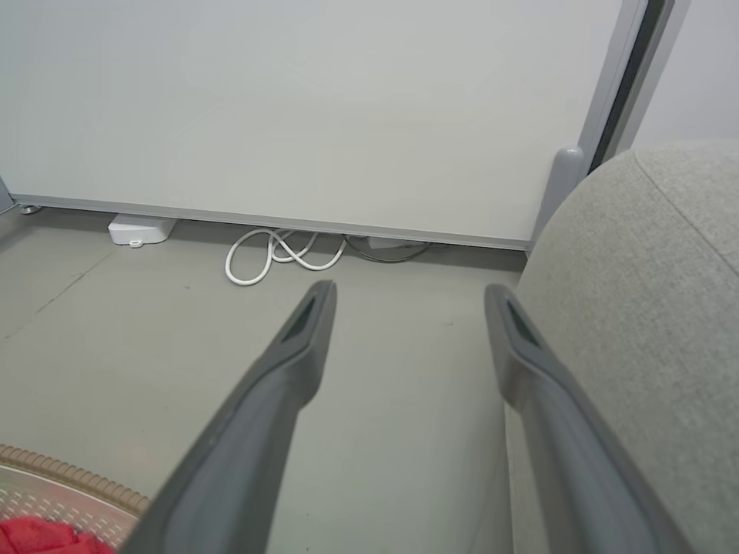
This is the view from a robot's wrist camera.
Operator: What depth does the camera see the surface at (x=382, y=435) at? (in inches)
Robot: about 17.2 in
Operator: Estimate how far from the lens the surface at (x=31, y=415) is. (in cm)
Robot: about 46.4 cm
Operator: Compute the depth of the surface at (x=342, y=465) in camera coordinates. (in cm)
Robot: about 41.4 cm
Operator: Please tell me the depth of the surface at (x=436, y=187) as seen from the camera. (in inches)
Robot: about 22.6 in
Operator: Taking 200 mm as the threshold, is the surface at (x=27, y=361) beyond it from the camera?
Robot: yep
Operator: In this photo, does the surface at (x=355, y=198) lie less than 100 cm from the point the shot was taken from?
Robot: yep
